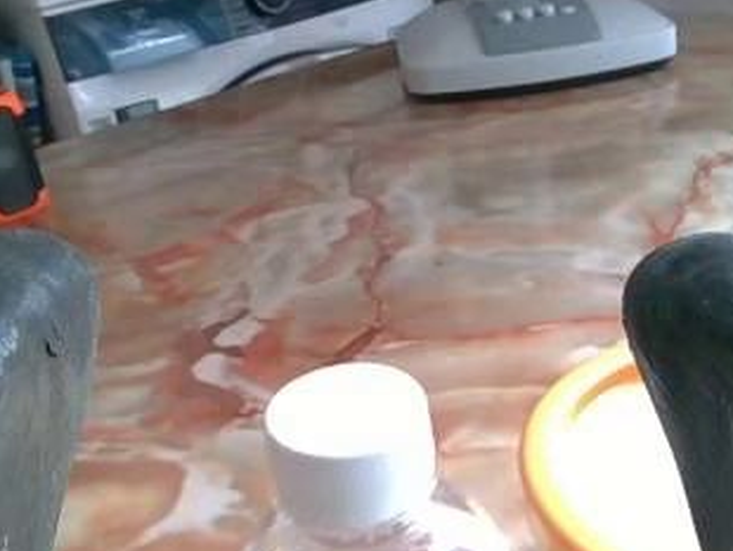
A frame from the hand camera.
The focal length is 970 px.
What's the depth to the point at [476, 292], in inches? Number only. 19.6
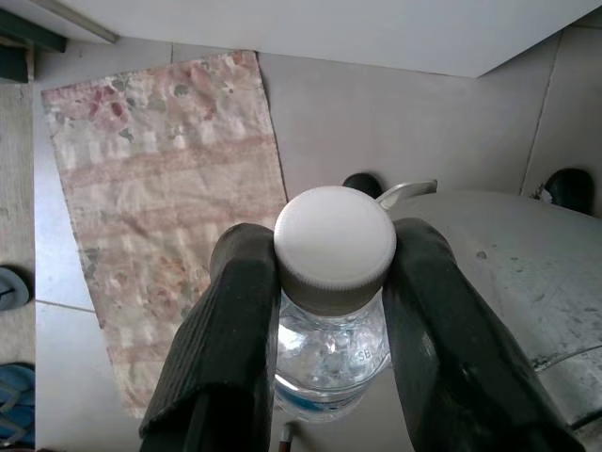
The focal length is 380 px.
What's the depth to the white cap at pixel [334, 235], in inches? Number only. 3.3
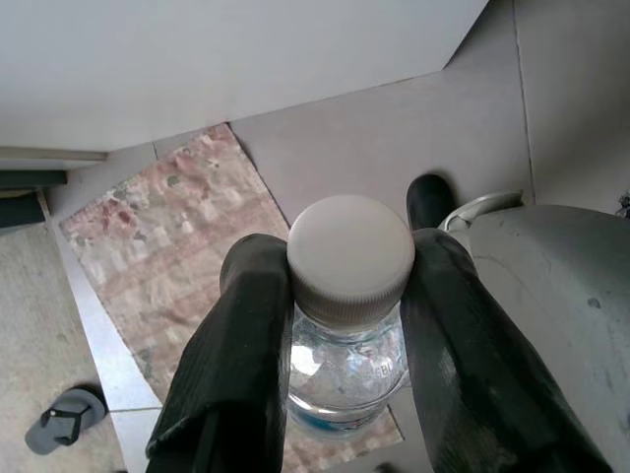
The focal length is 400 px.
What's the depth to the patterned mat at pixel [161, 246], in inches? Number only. 28.8
